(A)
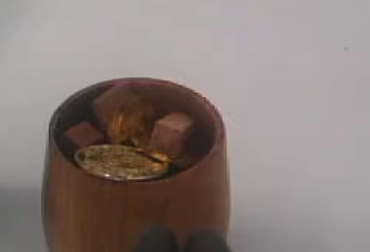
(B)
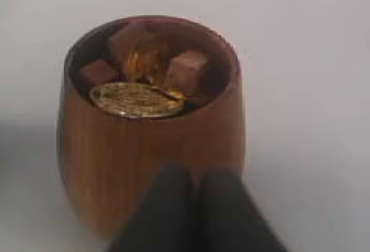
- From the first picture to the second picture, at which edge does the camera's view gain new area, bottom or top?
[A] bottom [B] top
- A
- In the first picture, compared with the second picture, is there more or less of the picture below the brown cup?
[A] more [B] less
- B
